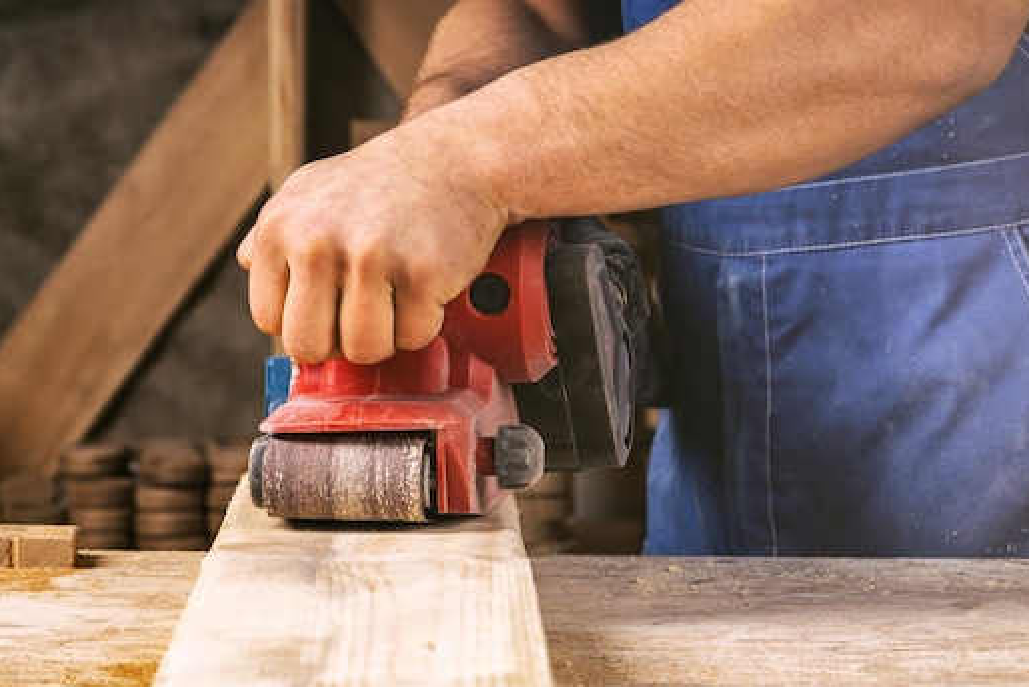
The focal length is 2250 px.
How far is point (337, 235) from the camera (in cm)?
93.7
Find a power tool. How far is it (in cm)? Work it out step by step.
Position in the image: (465, 391)
Endpoints: (257, 503), (645, 299)
Span in the image = √((645 - 257)² + (503 - 299)²) = 438 px
True span ≈ 19.3 cm
Distance = focal length · true span / span in the image = 2250 · 19.3 / 438 = 99.1 cm
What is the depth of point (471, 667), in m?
0.77
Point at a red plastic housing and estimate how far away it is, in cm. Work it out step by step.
Position in the image: (443, 379)
Endpoints: (271, 433), (545, 307)
Span in the image = √((545 - 271)² + (433 - 307)²) = 302 px
True span ≈ 13.1 cm
Distance = focal length · true span / span in the image = 2250 · 13.1 / 302 = 97.6 cm
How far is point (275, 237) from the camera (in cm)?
95.3
